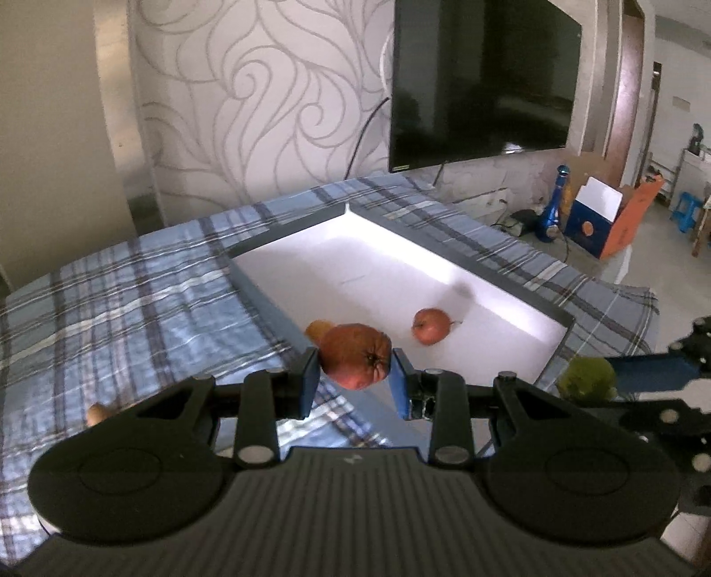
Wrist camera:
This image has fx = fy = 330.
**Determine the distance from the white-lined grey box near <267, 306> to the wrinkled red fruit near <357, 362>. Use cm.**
approximately 16.1 centimeters

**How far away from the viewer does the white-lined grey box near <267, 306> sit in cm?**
approximately 27.9 centimeters

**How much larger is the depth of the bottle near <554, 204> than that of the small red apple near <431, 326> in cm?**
approximately 81.3 centimeters

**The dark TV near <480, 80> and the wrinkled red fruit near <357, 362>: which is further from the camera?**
the dark TV

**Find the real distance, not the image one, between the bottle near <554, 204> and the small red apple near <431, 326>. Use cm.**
approximately 111.8 centimeters

